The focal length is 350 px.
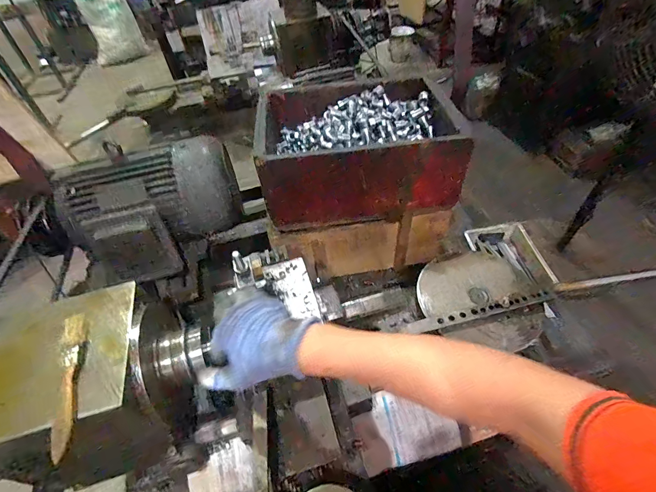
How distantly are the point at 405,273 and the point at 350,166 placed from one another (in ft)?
0.971

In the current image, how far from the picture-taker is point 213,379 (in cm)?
37.4

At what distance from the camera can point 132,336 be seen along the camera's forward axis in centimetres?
38.6

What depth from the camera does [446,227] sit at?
2.275ft

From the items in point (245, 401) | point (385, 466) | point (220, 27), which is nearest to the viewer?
point (245, 401)

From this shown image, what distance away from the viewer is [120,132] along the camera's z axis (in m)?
1.326

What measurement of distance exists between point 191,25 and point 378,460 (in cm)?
276.7

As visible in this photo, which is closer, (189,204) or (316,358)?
(316,358)

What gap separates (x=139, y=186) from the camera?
606 mm

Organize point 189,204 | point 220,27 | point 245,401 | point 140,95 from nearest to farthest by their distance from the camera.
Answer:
point 245,401 → point 189,204 → point 140,95 → point 220,27

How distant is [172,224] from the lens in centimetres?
63.2

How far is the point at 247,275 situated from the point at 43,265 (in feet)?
1.384

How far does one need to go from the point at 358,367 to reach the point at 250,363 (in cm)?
11.0

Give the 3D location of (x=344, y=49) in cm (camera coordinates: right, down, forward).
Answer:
(5.7, -67.4, 118.9)

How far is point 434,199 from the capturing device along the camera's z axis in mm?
634

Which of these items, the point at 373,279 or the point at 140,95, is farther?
the point at 140,95

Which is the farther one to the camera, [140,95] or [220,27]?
[220,27]

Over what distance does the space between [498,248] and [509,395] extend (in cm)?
55.6

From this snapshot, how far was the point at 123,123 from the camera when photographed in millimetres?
1339

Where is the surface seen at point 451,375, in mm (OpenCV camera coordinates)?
(105, 111, 298)

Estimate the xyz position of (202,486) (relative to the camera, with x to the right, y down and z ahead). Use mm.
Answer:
(-188, 361, 521)

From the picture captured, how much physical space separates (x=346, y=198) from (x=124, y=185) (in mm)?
386

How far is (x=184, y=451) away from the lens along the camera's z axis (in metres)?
0.456
